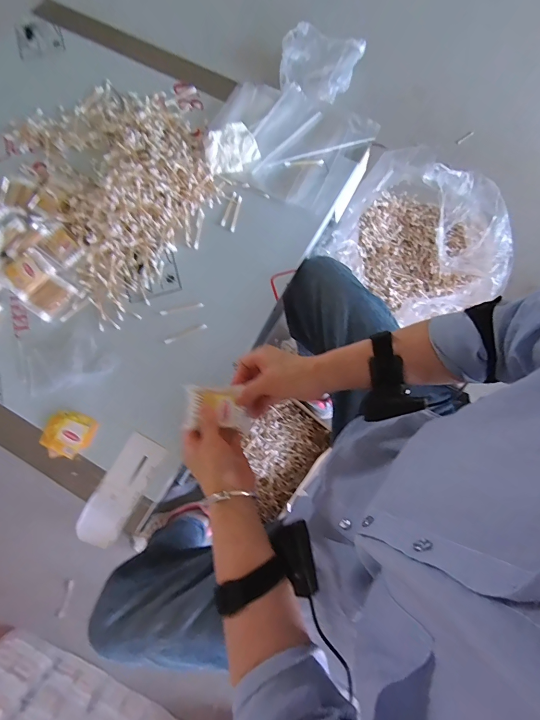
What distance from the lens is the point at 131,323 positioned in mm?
600

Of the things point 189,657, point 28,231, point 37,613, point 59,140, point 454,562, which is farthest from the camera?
point 37,613

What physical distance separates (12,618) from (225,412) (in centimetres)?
92.5

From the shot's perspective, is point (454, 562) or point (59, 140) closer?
point (454, 562)

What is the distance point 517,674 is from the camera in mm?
153

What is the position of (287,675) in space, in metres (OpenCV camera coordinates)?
(0.015, 0.263, 0.304)

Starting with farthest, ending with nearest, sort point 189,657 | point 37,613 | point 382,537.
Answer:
point 37,613 > point 189,657 > point 382,537

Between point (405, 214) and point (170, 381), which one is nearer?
point (170, 381)

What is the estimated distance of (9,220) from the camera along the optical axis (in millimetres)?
610

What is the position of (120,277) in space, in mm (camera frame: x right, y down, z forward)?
(-250, -139, 611)

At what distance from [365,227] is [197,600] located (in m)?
0.88

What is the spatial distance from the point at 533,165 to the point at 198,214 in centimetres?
113.4

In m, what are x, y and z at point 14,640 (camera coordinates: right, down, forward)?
(-0.595, 0.653, 0.851)

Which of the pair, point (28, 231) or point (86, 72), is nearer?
point (28, 231)

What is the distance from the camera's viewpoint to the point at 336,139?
0.67 metres

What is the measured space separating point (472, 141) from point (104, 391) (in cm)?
131.9

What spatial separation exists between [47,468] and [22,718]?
1.910 feet

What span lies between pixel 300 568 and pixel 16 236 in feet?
2.10

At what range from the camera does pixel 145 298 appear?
61.2 cm

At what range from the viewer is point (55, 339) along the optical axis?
0.59 meters

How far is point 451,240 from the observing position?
0.96m

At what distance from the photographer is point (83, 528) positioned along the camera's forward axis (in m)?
0.53

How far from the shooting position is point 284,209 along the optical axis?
2.131 ft
